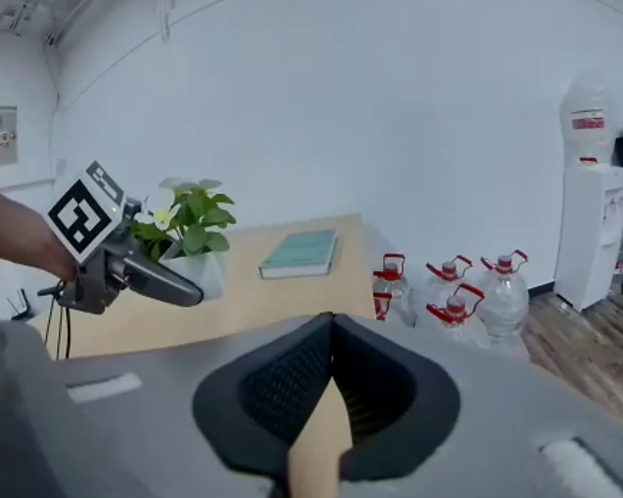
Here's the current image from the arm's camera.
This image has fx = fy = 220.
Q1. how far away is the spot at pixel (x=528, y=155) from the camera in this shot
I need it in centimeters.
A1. Roughly 72.7 cm from the viewpoint.

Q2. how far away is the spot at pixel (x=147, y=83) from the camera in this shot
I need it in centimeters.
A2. Roughly 96.8 cm from the viewpoint.

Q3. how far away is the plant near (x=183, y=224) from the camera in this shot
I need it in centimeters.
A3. Roughly 22.6 cm from the viewpoint.

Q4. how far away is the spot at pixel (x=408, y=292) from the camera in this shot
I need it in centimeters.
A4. Roughly 86.0 cm from the viewpoint.

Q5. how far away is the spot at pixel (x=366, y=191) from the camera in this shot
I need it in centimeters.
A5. Roughly 97.0 cm from the viewpoint.

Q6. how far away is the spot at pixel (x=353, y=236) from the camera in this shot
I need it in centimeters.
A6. Roughly 69.7 cm from the viewpoint.

